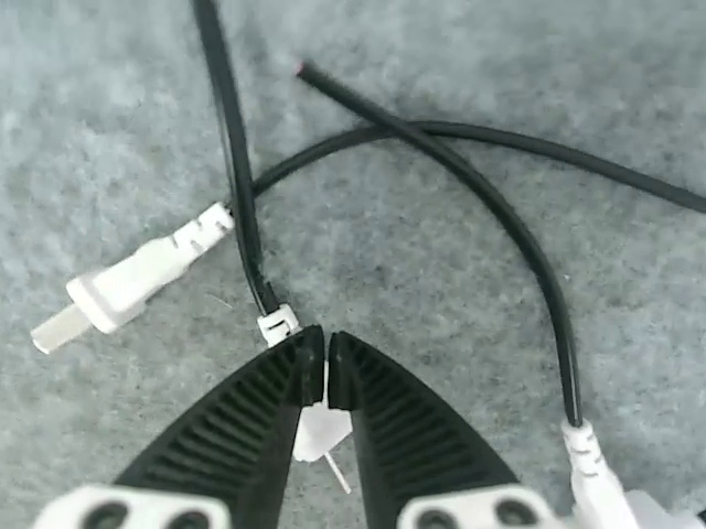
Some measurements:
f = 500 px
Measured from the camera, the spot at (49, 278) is 5.2in away.
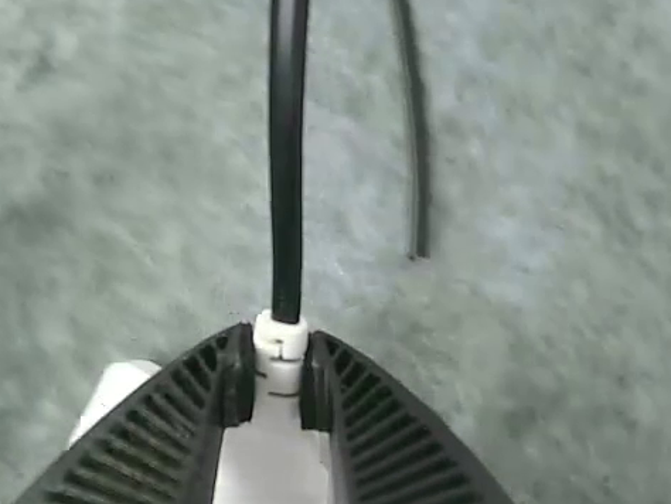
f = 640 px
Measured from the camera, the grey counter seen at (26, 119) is 7.4in away.
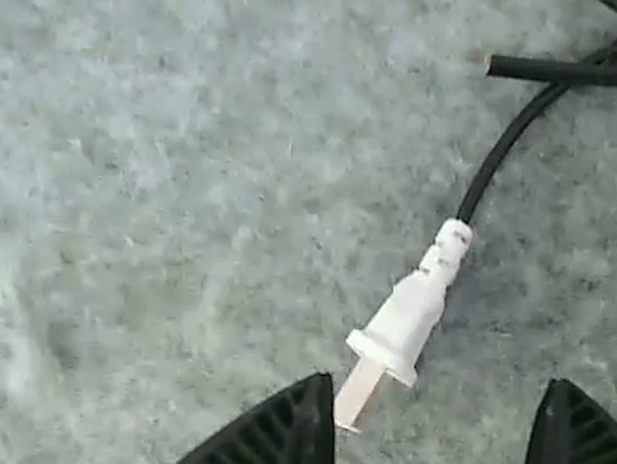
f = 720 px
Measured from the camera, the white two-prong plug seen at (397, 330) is 6.1in away.
